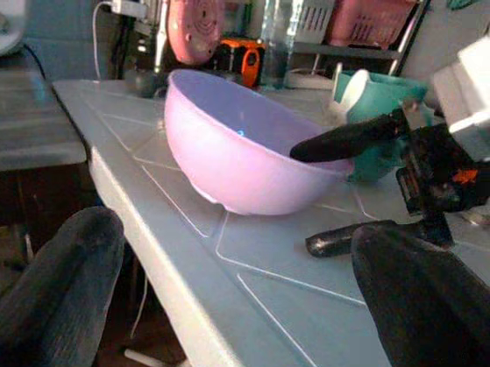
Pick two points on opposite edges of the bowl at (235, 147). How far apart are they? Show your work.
Real span ~ 11.5 cm
Opposite edges: (165, 110), (323, 193)
Span in the image = sqrt((323 - 165)**2 + (193 - 110)**2) = 178 px
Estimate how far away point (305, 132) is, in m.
0.31
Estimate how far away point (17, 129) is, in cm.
37.1
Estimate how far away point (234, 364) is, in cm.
16.0
